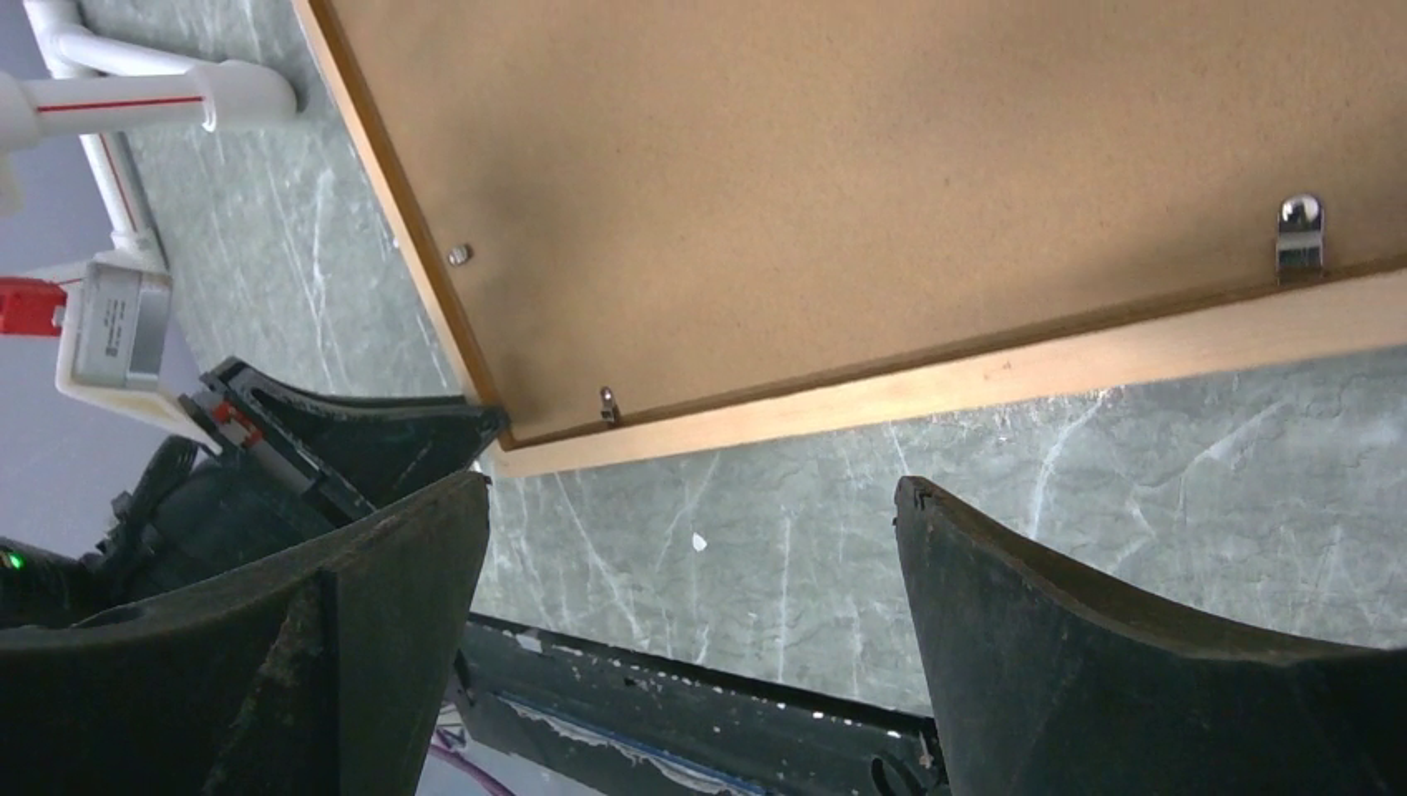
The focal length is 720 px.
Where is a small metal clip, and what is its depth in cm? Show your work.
Pixel: (1301, 211)
Opposite edges: (1298, 194), (1300, 279)
Apparent size = √((1300 − 1298)² + (279 − 194)²) = 85 px
Real size ≈ 1.9 cm
Depth = focal length × real size ÷ apparent size = 720 × 1.9 ÷ 85 = 16.1 cm
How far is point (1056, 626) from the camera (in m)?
0.078
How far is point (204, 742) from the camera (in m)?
0.067
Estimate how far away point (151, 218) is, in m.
0.672
